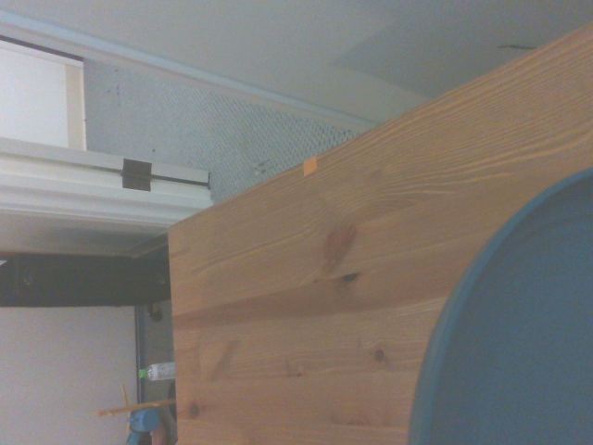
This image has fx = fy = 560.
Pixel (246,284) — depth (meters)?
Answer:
0.7
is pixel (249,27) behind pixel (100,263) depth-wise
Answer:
no
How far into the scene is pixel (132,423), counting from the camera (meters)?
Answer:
2.1
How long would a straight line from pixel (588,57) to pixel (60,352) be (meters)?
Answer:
2.4
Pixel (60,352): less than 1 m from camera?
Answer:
no
